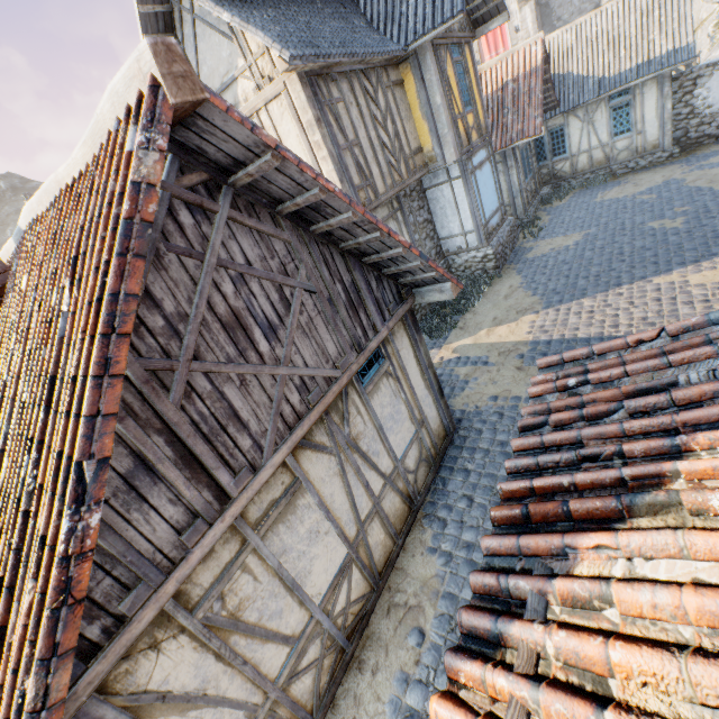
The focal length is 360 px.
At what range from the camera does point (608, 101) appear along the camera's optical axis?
15570 mm

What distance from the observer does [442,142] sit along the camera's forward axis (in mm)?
10773

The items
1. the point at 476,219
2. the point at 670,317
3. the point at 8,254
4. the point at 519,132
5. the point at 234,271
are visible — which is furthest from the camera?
the point at 519,132

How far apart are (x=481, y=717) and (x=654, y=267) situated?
1113 cm

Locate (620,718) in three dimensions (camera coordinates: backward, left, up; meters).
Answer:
(-1.14, -0.83, -1.14)

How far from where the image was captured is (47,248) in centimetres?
329

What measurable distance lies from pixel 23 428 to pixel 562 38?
77.4 feet

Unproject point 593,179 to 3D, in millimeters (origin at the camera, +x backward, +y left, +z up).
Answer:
(-17031, -11097, 8542)

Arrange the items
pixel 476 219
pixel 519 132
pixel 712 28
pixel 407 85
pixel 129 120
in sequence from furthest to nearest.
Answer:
1. pixel 712 28
2. pixel 519 132
3. pixel 476 219
4. pixel 407 85
5. pixel 129 120

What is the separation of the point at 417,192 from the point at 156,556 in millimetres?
12144

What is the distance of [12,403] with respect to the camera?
3172mm

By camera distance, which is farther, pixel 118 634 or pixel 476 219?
pixel 476 219

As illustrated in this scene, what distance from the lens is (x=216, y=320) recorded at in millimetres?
3025

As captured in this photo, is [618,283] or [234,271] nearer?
[234,271]

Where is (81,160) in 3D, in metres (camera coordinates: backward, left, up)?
(-2.96, 2.29, 1.64)

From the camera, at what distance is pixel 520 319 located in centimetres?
962

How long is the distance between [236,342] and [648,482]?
2.95 meters

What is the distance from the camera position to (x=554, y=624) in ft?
4.88

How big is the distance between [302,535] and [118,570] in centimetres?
196

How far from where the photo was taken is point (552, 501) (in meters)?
1.88

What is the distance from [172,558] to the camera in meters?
2.70

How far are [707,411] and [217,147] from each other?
3.48m

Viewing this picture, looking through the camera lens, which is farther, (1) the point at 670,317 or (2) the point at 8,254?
(1) the point at 670,317
